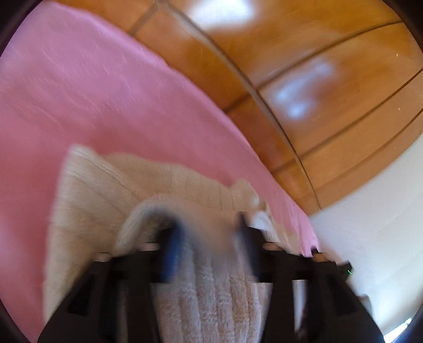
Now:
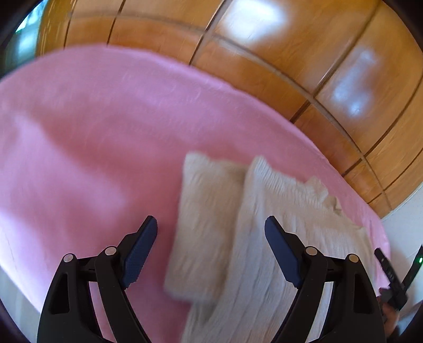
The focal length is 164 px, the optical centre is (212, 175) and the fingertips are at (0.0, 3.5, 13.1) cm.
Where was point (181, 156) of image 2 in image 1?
[68, 145]
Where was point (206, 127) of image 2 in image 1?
[116, 106]
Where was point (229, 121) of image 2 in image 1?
[147, 102]
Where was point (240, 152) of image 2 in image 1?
[151, 142]
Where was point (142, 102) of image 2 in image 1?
[50, 68]
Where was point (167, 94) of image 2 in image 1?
[83, 60]
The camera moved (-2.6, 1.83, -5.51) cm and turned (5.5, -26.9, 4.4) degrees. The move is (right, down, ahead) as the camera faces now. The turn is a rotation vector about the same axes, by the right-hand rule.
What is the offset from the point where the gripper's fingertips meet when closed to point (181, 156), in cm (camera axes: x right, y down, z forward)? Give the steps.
Same point in image 1: (68, 145)
Lens distortion: too large to triangulate
Depth by eye: about 19.2 cm
Right of the camera = (x - centre x) * depth / focal length = (181 - 212) * 19.2 / 164 = -3.6 cm
Down from the camera = (y - centre y) * depth / focal length = (156 - 175) * 19.2 / 164 = -2.2 cm
From the fingertips = (right, down, depth) - fingertips = (-3.6, -2.2, 19.2) - (0.0, 3.5, 13.1) = (-3.6, -5.7, 6.1) cm
Between the fingers? no
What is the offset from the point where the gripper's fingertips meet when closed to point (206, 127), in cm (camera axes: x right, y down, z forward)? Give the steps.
Same point in image 1: (116, 106)
Lens distortion: too large to triangulate
Depth by eye: about 25.6 cm
Right of the camera: about -0.9 cm
Down from the camera: about -7.8 cm
From the fingertips = (right, down, depth) - fingertips = (-0.9, -7.8, 25.6) - (0.0, 3.5, 13.1) = (-0.9, -11.3, 12.5) cm
Between the fingers? no
